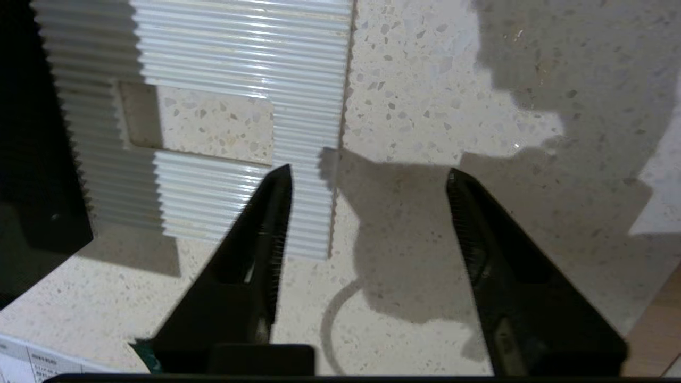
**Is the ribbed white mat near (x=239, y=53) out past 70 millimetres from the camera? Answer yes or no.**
yes

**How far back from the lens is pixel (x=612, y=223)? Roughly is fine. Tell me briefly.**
Close to 146 millimetres.

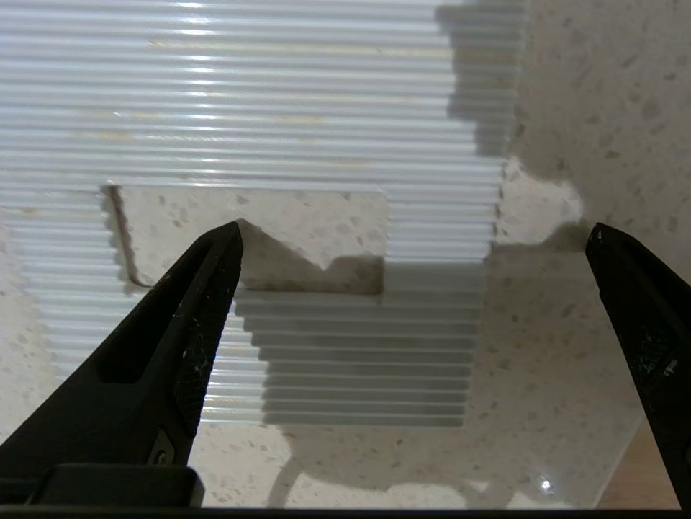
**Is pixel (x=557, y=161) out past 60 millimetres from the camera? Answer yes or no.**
yes

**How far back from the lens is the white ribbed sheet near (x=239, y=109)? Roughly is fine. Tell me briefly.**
Close to 113 millimetres.

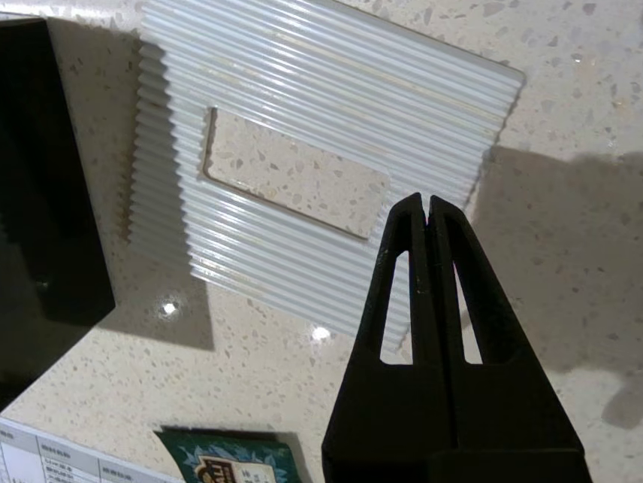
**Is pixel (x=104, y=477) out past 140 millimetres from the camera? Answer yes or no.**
yes

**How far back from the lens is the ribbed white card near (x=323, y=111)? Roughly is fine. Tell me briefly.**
Close to 173 millimetres.

